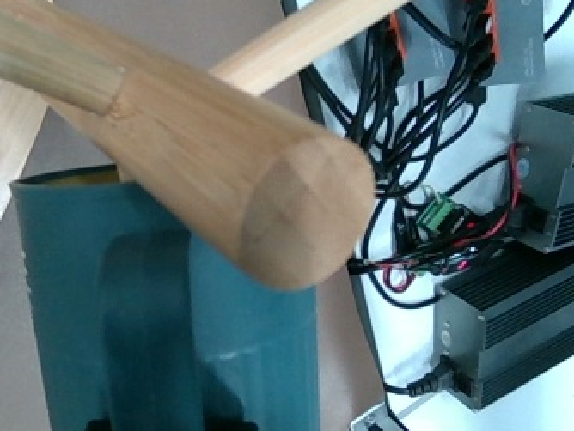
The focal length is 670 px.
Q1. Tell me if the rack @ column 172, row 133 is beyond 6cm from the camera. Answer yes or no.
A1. yes

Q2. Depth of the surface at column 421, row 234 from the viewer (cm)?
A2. 57.1cm

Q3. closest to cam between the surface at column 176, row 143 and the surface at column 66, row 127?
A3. the surface at column 176, row 143

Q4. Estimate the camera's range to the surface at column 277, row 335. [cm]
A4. 15.3cm

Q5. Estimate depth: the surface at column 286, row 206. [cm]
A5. 10.4cm

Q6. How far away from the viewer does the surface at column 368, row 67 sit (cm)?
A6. 39.9cm

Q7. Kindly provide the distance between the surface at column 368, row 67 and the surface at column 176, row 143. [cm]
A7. 30.4cm

